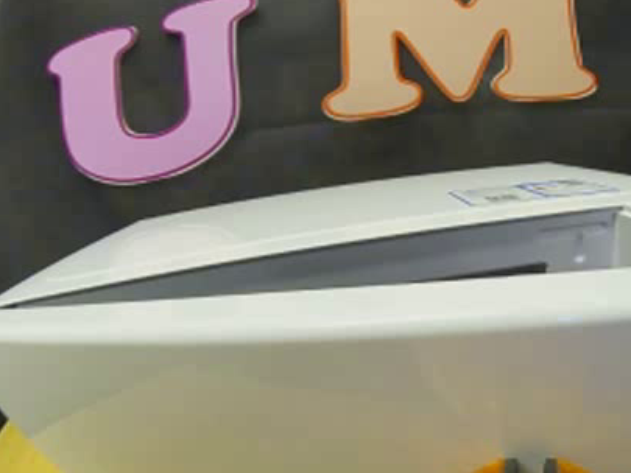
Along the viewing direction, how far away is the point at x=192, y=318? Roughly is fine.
approx. 15 centimetres
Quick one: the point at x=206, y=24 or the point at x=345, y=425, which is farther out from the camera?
the point at x=206, y=24
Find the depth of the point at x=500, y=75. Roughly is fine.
approx. 58 centimetres
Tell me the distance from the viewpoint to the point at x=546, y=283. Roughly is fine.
approx. 13 centimetres
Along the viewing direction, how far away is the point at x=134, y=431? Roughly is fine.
approx. 17 centimetres
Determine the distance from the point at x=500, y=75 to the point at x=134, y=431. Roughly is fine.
approx. 59 centimetres
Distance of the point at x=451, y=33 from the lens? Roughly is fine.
approx. 57 centimetres
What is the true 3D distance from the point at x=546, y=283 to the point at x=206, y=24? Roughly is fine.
approx. 60 centimetres
